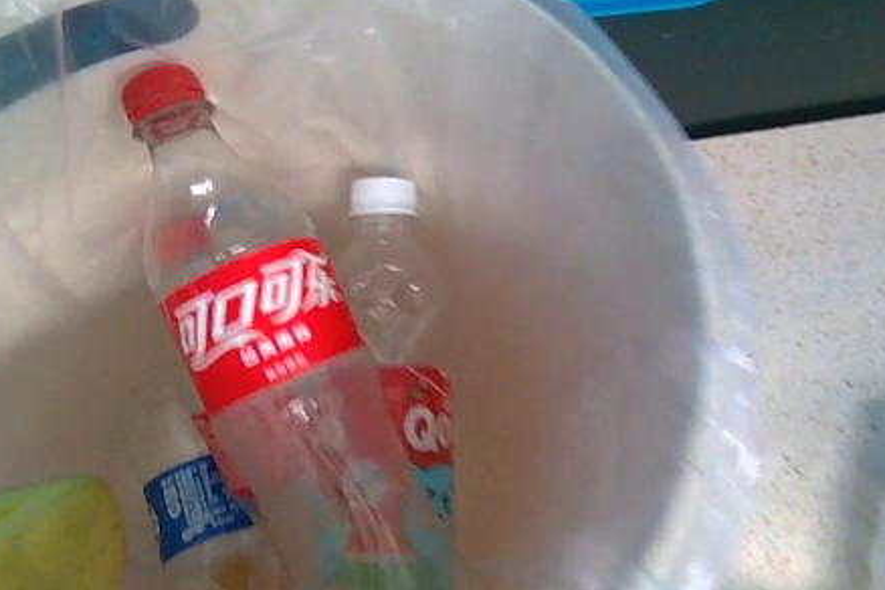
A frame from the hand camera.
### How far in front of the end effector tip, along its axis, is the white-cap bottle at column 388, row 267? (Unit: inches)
Along the tool axis, the white-cap bottle at column 388, row 267 sits beyond the tool tip by 9.3 inches.

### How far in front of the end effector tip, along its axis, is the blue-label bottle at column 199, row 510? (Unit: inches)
Along the tool axis, the blue-label bottle at column 199, row 510 sits beyond the tool tip by 8.4 inches.

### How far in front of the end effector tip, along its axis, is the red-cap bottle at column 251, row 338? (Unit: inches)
Along the tool axis, the red-cap bottle at column 251, row 338 sits beyond the tool tip by 5.8 inches.

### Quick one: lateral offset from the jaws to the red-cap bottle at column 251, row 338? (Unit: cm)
To line the gripper up with the red-cap bottle at column 251, row 338, it needs to move 8.5 centimeters left.

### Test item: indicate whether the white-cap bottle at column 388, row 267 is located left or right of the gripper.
To center on the white-cap bottle at column 388, row 267, the arm must translate left.

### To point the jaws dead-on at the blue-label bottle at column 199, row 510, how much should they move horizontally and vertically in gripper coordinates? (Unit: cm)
Aligning the claw with the blue-label bottle at column 199, row 510 in the end effector's frame takes 15.3 centimeters left and 22.6 centimeters down.

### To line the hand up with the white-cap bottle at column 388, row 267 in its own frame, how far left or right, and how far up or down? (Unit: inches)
The alignment correction needed for the white-cap bottle at column 388, row 267 in the gripper frame is 2.1 inches left and 3.9 inches down.

